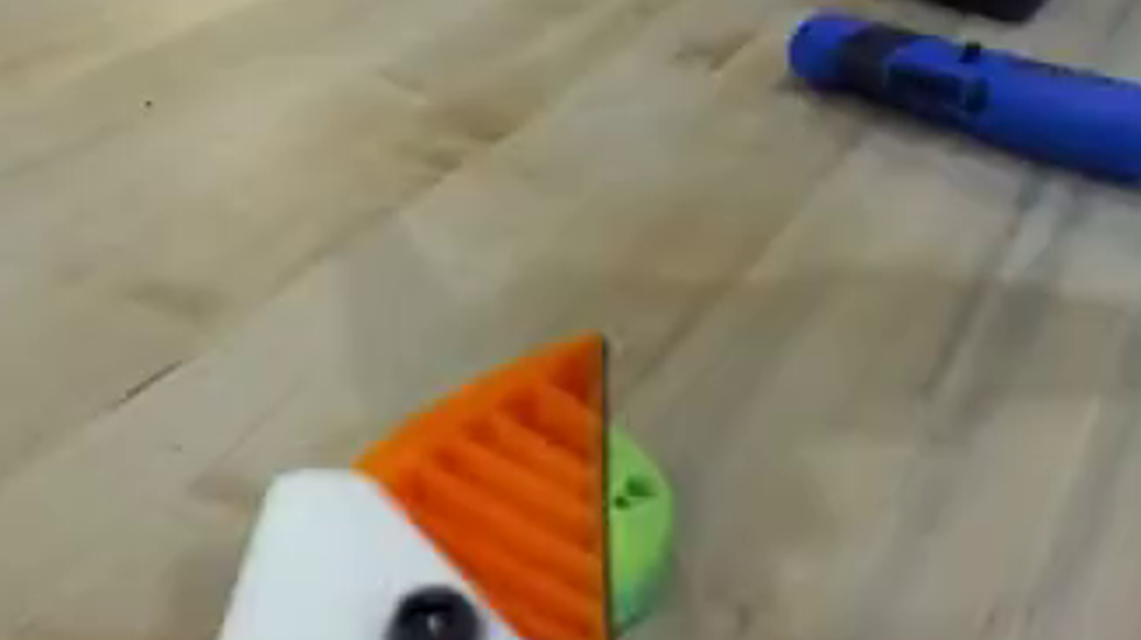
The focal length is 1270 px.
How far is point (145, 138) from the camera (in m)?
0.557
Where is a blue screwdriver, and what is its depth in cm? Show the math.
Location: (1097, 124)
Endpoints: (1008, 147), (1030, 59)
Apparent size = √((1030 − 1008)² + (147 − 59)²) = 91 px
True size ≈ 4.3 cm
Depth = focal length × true size ÷ apparent size = 1270 × 4.3 ÷ 91 = 60.0 cm
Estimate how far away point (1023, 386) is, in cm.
48.5
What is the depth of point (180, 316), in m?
0.457
